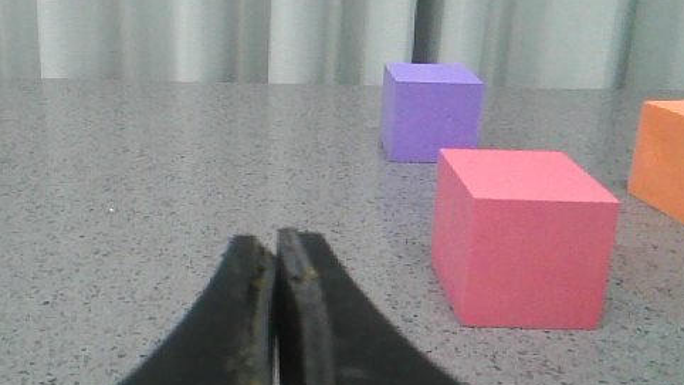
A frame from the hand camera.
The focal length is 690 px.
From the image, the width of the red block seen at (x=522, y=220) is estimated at 80 millimetres.
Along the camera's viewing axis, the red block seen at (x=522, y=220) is 285 millimetres out.
